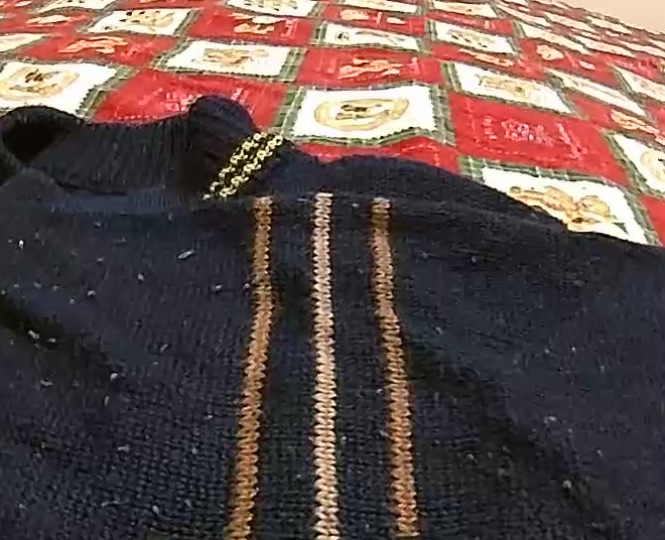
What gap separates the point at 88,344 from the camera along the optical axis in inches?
5.87

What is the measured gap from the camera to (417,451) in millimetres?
133

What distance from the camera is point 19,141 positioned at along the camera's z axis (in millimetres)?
247

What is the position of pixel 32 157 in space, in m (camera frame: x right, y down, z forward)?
(-0.130, -0.055, 0.250)

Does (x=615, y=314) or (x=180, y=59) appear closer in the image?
(x=615, y=314)

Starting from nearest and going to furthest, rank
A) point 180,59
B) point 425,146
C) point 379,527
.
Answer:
point 379,527 < point 425,146 < point 180,59

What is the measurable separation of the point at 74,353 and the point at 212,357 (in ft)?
0.12

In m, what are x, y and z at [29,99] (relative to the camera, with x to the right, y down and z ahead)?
(-0.168, -0.105, 0.315)

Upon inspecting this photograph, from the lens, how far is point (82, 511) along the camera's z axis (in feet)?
0.37

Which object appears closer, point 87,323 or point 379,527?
point 379,527

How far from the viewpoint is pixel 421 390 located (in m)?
0.15

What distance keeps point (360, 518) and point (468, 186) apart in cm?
12.6

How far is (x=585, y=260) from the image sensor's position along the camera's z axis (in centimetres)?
18.4

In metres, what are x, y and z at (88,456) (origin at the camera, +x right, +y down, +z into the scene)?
(-0.054, 0.040, 0.124)

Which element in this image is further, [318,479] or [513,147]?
[513,147]

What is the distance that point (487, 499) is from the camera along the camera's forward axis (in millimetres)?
122

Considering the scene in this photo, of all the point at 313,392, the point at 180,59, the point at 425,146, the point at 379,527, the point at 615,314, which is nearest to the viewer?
the point at 379,527

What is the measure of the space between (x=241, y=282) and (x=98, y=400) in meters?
0.05

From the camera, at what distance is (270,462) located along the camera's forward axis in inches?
5.06

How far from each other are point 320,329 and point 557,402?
2.49 inches

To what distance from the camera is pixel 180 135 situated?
252mm

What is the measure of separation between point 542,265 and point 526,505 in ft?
0.27

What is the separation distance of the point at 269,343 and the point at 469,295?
0.06m
